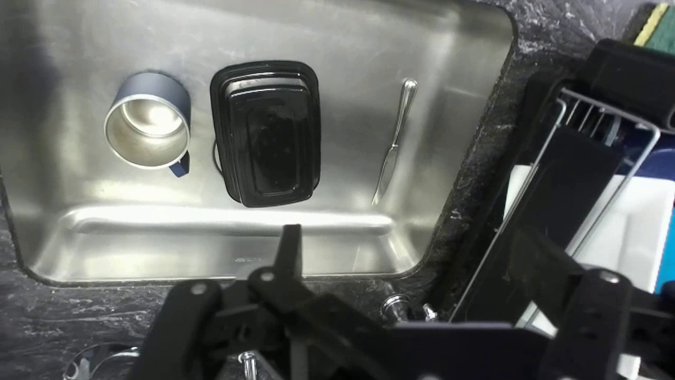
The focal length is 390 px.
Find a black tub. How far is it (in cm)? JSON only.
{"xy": [271, 142], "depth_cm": 52.7}
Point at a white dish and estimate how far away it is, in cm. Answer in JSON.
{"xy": [646, 227], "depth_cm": 35.4}
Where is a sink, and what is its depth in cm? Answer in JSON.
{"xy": [353, 132], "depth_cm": 60.5}
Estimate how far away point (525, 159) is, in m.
0.49
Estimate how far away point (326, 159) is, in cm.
62.8
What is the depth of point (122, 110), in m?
0.49
